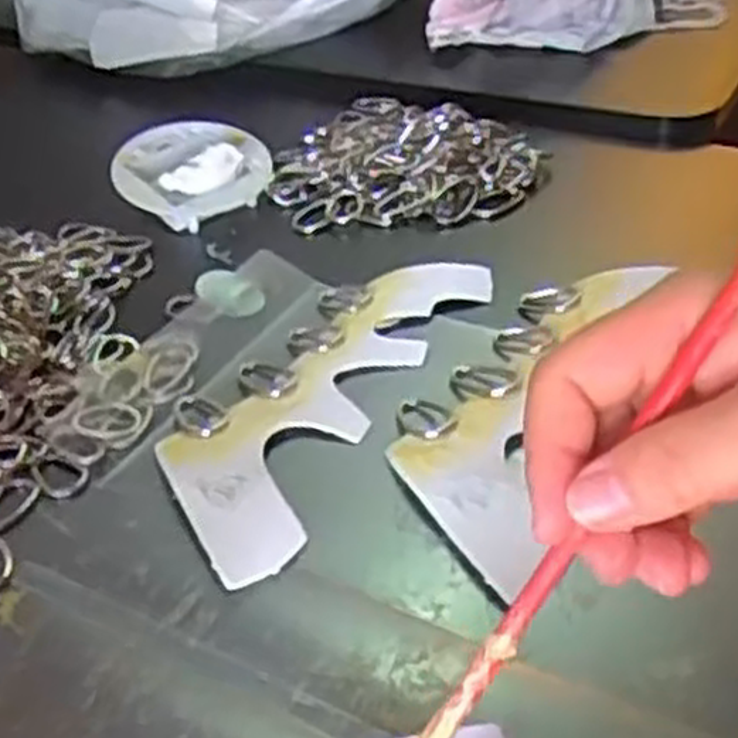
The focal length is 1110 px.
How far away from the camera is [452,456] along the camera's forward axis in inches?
16.86

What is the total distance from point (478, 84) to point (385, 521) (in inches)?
15.24

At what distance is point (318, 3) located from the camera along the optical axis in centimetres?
73.9

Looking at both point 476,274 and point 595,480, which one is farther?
point 476,274

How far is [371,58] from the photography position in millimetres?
741

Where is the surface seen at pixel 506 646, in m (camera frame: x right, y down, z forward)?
(0.035, 0.071, 0.283)

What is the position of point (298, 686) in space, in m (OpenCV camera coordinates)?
(-0.023, 0.103, 0.356)

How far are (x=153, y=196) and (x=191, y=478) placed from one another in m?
0.224

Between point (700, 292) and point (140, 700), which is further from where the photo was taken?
point (140, 700)

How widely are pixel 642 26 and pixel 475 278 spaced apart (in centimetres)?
32.1

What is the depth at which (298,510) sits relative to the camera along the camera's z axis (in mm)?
421

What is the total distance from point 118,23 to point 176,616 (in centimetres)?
51.1

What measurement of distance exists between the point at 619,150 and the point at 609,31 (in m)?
0.134

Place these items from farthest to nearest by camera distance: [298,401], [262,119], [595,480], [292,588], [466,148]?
1. [262,119]
2. [466,148]
3. [298,401]
4. [292,588]
5. [595,480]

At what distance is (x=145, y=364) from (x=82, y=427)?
0.042 m

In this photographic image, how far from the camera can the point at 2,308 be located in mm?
520

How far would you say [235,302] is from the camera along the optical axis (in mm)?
527

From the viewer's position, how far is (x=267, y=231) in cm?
60.3

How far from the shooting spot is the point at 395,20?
2.763 feet

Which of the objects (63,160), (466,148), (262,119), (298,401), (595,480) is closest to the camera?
(595,480)

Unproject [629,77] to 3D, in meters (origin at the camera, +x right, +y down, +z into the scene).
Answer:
(0.172, -0.193, 0.746)

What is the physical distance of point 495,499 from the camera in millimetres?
408

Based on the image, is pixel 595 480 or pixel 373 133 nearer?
pixel 595 480
